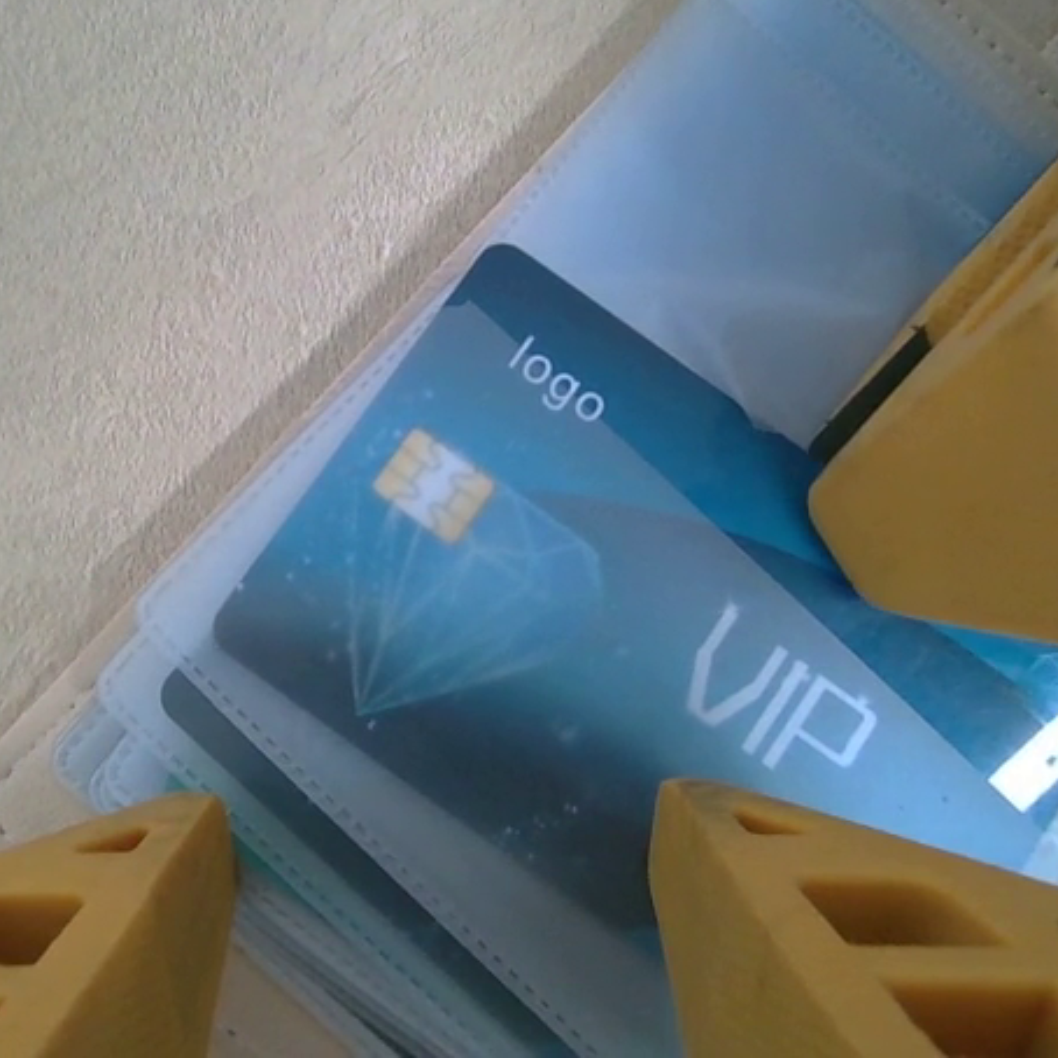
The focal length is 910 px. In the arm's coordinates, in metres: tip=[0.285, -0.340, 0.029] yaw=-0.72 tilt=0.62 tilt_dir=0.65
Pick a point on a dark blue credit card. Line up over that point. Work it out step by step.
Dark blue credit card: at (576, 616)
Going straight down, the gripper lands at: (432, 822)
Gap right in the picture ≈ 0.016 m
Gap up in the picture ≈ 0.022 m
Picture right, in the arm's axes = (cos(yaw), sin(yaw)) = (cos(-0.72), sin(-0.72)) = (0.752, -0.659)
Picture up, in the arm's axes = (-sin(yaw), cos(yaw)) = (0.659, 0.752)
Move = gap right * picture right + gap up * picture up = 0.016 * (0.752, -0.659) + 0.022 * (0.659, 0.752) = (0.027, 0.006) m
Target = tip + move = (0.285, -0.340) + (0.027, 0.006) = (0.312, -0.334) m
Distance to move = sqrt(0.027^2 + 0.006^2) = 0.028 m
Lined up already (within 0.02 m)? 0.028 >= 0.02, so no
